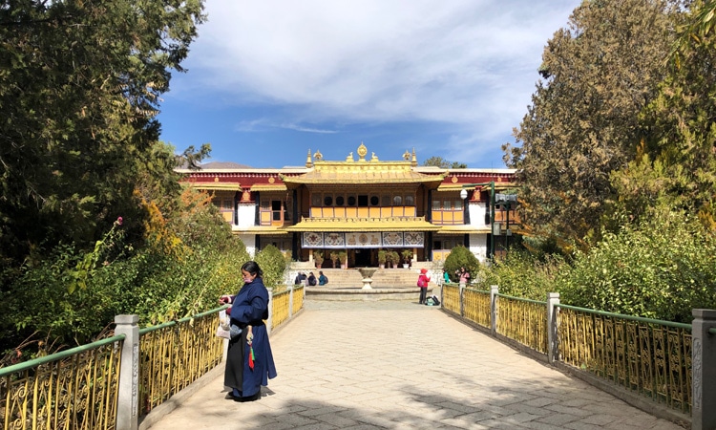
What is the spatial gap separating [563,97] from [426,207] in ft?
60.8

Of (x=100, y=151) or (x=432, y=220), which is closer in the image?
(x=100, y=151)

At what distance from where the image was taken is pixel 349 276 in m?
32.5

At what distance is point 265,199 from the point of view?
1458 inches

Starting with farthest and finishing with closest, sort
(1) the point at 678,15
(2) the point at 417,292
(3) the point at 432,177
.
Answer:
1. (3) the point at 432,177
2. (2) the point at 417,292
3. (1) the point at 678,15

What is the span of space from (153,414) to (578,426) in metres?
3.82

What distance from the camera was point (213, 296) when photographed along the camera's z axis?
8250 mm

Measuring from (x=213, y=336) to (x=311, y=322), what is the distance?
7.18m

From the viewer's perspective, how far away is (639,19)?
16.1 metres

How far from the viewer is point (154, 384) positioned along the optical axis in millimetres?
5035

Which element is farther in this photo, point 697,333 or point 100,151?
point 100,151

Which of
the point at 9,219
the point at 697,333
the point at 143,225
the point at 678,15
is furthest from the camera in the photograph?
the point at 678,15

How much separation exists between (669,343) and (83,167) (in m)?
8.02

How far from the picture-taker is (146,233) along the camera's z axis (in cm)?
1117

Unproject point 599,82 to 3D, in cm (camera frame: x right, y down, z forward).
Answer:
(757, -415, 1661)

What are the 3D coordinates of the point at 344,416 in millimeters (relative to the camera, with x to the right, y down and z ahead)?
(-132, 1917, 5047)

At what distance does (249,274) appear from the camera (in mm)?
5672

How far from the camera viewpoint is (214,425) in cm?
477

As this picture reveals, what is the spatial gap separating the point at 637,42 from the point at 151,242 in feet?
49.9

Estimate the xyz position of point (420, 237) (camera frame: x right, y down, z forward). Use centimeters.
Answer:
(410, 147, 3466)

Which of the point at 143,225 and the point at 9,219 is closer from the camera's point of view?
the point at 9,219

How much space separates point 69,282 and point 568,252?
1780 centimetres

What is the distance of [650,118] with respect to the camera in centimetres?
1344
